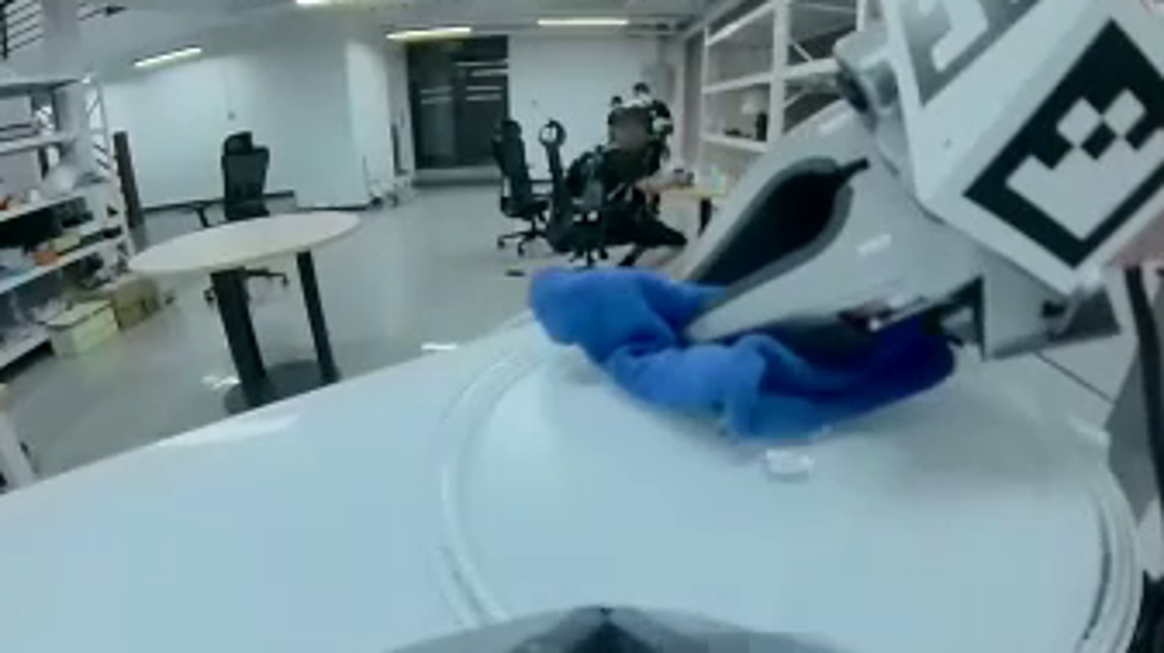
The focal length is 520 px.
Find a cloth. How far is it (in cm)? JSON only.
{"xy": [716, 371], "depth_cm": 19.0}
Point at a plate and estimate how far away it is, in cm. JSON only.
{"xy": [941, 554], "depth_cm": 14.5}
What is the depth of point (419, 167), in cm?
577.6
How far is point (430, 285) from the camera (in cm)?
365.5
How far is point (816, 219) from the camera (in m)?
0.205
